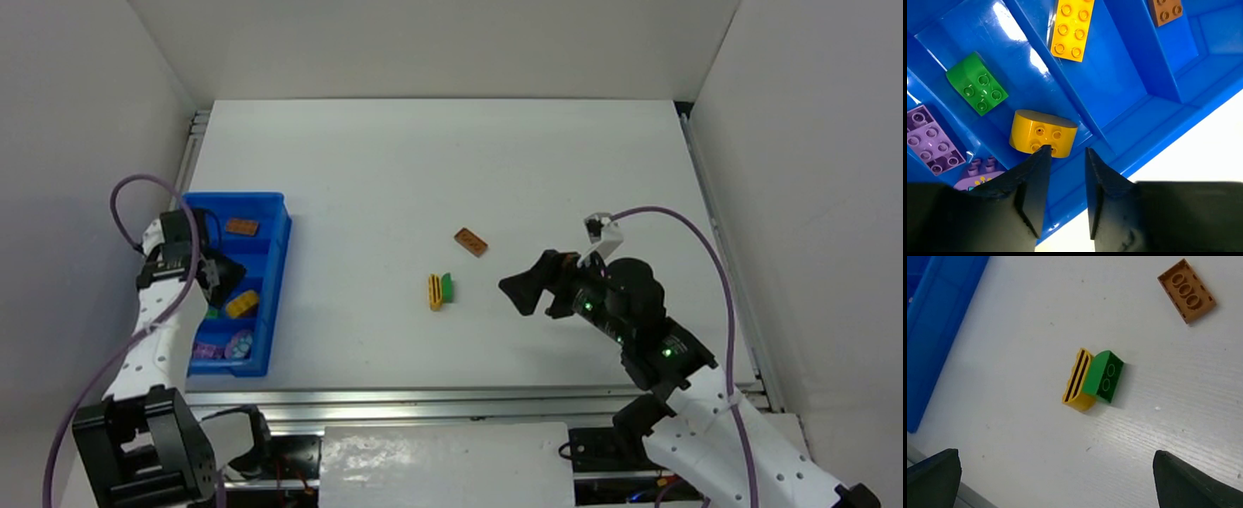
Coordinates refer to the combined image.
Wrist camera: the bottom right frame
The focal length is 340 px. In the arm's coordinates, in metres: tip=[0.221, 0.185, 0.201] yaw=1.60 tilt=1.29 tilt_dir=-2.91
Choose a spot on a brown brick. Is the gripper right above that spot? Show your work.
Brown brick: pixel (1187, 289)
Spot straight below the gripper: (1187, 498)
Offset right in the image ≈ 0.028 m
Offset up in the image ≈ 0.197 m
Image right, in the arm's axes = (cos(yaw), sin(yaw)) = (cos(1.60), sin(1.60)) = (-0.029, 1.000)
Image up, in the arm's axes = (-sin(yaw), cos(yaw)) = (-1.000, -0.029)
Move = offset right × image right + offset up × image up = 0.028 × (-0.029, 1.000) + 0.197 × (-1.000, -0.029) = (-0.198, 0.022) m
Goal = tip + move = (0.221, 0.185) + (-0.198, 0.022) = (0.023, 0.207) m
Length of the move = √((-0.198)² + 0.022²) = 0.199 m
Lined up (within 0.02 m)? 0.199 ≥ 0.02, so no
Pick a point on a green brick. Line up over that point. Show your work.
Green brick: pixel (1107, 375)
Spot straight below the gripper: (1187, 498)
Offset right in the image ≈ -0.057 m
Offset up in the image ≈ 0.122 m
Image right, in the arm's axes = (cos(yaw), sin(yaw)) = (cos(1.60), sin(1.60)) = (-0.029, 1.000)
Image up, in the arm's axes = (-sin(yaw), cos(yaw)) = (-1.000, -0.029)
Move = offset right × image right + offset up × image up = -0.057 × (-0.029, 1.000) + 0.122 × (-1.000, -0.029) = (-0.120, -0.061) m
Goal = tip + move = (0.221, 0.185) + (-0.120, -0.061) = (0.101, 0.124) m
Length of the move = √((-0.120)² + (-0.061)²) = 0.135 m
Lined up already (within 0.02 m)? 0.135 ≥ 0.02, so no
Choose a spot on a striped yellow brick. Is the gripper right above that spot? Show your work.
Striped yellow brick: pixel (1078, 380)
Spot straight below the gripper: (1187, 498)
Offset right in the image ≈ -0.086 m
Offset up in the image ≈ 0.122 m
Image right, in the arm's axes = (cos(yaw), sin(yaw)) = (cos(1.60), sin(1.60)) = (-0.029, 1.000)
Image up, in the arm's axes = (-sin(yaw), cos(yaw)) = (-1.000, -0.029)
Move = offset right × image right + offset up × image up = -0.086 × (-0.029, 1.000) + 0.122 × (-1.000, -0.029) = (-0.120, -0.090) m
Goal = tip + move = (0.221, 0.185) + (-0.120, -0.090) = (0.101, 0.095) m
Length of the move = √((-0.120)² + (-0.090)²) = 0.150 m
Lined up (within 0.02 m)? 0.150 ≥ 0.02, so no
